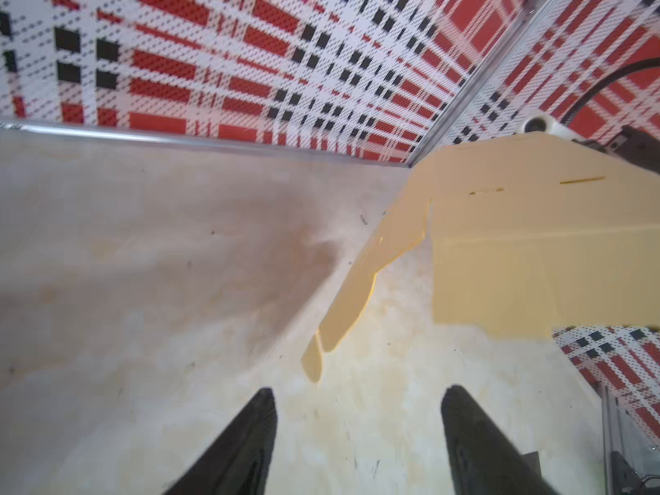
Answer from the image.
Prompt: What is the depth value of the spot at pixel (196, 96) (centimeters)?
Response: 42.0

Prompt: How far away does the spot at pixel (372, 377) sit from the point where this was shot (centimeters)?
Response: 32.4

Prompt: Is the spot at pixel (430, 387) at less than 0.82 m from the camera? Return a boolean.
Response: true

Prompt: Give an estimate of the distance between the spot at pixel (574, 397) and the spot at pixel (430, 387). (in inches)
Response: 16.3

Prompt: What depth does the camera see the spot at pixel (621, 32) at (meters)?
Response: 0.506

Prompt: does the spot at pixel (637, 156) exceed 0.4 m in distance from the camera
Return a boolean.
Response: false

